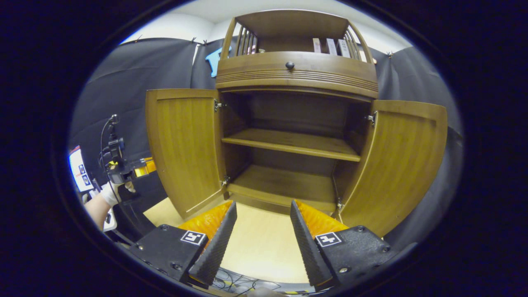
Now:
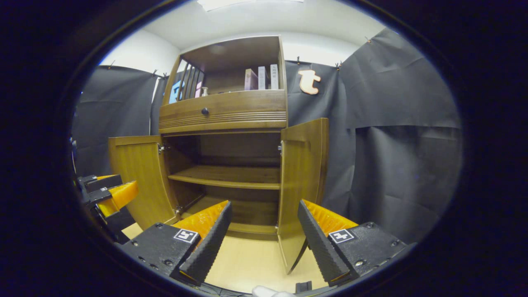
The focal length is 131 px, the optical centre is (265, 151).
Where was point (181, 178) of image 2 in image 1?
[240, 142]
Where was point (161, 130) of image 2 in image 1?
[220, 84]
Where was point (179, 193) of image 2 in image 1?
[228, 161]
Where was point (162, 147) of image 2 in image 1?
[219, 104]
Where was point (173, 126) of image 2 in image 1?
[239, 79]
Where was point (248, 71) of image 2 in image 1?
[316, 39]
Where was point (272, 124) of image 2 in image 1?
[366, 92]
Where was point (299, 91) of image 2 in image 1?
hidden
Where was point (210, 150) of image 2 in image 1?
[267, 115]
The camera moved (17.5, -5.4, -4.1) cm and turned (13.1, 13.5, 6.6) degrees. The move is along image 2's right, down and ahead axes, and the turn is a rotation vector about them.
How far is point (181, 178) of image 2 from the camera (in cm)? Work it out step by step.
In image 1: (240, 142)
Lens distortion: too large to triangulate
Depth ≈ 48.7 cm
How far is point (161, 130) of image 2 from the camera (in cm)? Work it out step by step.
In image 1: (220, 84)
Lens distortion: too large to triangulate
Depth ≈ 45.1 cm
